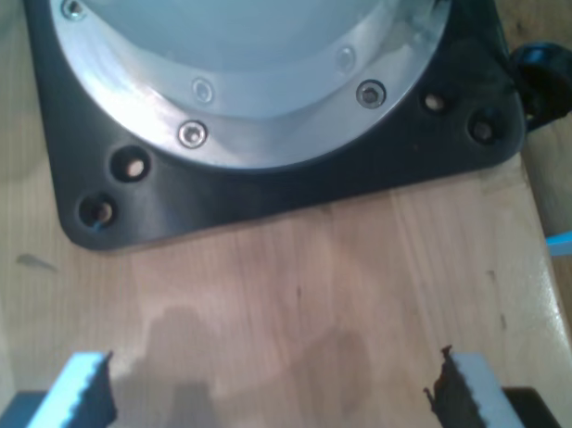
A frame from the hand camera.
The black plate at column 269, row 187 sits 162 mm from the camera.
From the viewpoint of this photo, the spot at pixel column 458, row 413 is 115 mm away.
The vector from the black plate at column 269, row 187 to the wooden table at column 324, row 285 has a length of 35 mm.
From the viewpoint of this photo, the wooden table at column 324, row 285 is 172 mm away.
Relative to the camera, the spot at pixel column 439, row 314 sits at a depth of 169 mm.
